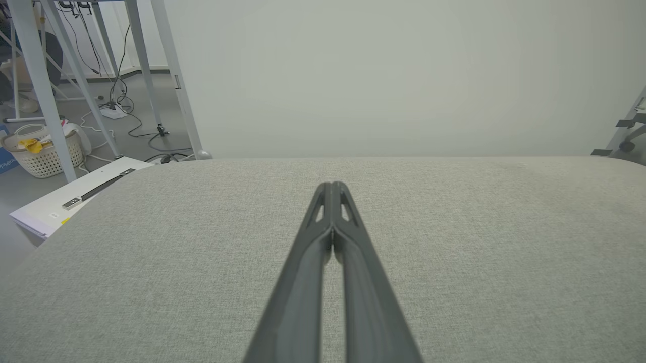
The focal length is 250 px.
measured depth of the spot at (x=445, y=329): 19.3 cm
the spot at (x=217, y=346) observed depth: 18.4 cm
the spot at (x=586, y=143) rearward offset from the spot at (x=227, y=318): 41.6 cm
